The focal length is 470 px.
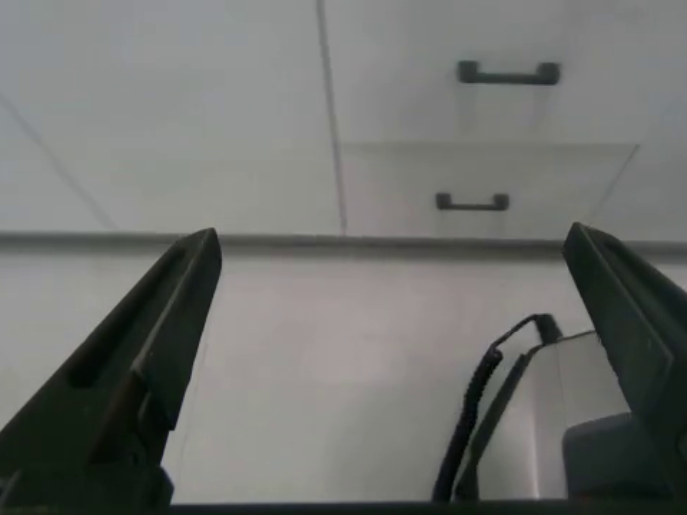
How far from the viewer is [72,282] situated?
0.832 m

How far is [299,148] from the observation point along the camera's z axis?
57.7 cm

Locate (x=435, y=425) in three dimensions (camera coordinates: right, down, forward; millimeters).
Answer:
(137, 249, 677)

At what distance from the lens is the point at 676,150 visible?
1.738 ft

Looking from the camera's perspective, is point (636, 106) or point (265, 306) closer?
point (636, 106)

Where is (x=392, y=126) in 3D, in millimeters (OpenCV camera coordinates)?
(57, -150, 537)

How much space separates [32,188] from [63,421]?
2.440 ft

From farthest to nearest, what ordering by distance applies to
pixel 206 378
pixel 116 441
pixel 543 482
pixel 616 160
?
pixel 206 378, pixel 616 160, pixel 543 482, pixel 116 441

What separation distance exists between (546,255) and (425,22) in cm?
50.2

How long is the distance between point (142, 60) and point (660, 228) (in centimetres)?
69.5

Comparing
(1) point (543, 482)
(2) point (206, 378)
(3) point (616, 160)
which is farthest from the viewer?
(2) point (206, 378)

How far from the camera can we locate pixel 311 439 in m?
0.687

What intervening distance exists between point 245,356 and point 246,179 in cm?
29.3

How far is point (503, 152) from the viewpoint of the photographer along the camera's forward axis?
0.553m

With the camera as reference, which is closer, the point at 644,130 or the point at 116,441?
the point at 116,441

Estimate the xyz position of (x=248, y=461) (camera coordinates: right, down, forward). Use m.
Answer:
(-0.139, 0.299, 0.680)

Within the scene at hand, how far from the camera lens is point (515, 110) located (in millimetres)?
503

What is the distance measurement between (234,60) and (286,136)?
0.359 feet

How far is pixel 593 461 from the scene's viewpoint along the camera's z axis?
44.4cm

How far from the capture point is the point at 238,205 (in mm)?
682

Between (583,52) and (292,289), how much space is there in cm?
54.4

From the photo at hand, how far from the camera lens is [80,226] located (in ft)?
2.510
